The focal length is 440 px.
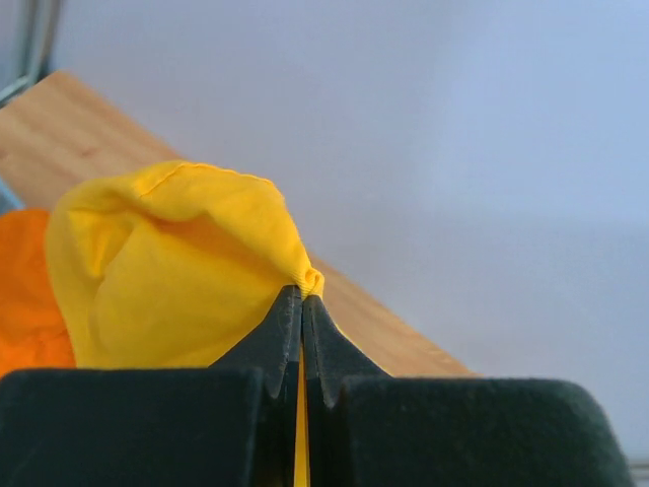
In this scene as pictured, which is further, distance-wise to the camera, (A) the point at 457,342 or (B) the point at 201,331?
(A) the point at 457,342

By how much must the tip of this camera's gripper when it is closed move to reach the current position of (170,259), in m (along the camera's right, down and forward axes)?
(-0.049, -0.014, 0.008)

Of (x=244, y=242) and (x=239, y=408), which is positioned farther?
(x=244, y=242)

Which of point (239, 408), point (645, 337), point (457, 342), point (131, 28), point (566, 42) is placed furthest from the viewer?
point (457, 342)

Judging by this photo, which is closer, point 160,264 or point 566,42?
point 160,264

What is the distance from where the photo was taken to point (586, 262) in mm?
546

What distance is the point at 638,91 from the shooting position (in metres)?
0.398

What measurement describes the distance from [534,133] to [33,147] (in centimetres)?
53.9

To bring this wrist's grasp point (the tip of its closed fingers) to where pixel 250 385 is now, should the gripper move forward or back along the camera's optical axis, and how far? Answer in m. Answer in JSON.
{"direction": "back", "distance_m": 0.114}

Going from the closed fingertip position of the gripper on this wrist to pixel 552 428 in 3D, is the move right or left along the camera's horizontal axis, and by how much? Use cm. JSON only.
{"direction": "right", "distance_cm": 2.4}

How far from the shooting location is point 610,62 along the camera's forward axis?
1.270 feet

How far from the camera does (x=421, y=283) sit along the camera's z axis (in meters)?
0.653

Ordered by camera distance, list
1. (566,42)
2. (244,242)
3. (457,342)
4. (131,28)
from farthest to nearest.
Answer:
(457,342)
(131,28)
(566,42)
(244,242)

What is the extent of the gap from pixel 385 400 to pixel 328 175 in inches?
20.77

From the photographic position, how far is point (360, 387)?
3.4cm

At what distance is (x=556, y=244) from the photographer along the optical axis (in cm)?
53.8

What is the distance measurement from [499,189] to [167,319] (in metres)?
0.439

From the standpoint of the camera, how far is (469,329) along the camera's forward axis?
700mm

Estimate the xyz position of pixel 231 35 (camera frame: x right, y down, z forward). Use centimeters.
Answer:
(-9.7, -21.7, 45.2)

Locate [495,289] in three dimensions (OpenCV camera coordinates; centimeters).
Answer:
(23.8, 6.5, 62.1)

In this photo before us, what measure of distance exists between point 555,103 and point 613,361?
44.5 centimetres

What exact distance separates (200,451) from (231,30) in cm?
48.8

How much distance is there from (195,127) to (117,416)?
56.7cm

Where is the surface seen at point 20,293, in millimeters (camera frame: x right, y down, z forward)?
(-225, 37, 310)

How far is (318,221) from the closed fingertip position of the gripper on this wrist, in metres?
0.471

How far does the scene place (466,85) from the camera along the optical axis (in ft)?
1.410

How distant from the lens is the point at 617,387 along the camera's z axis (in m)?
0.707
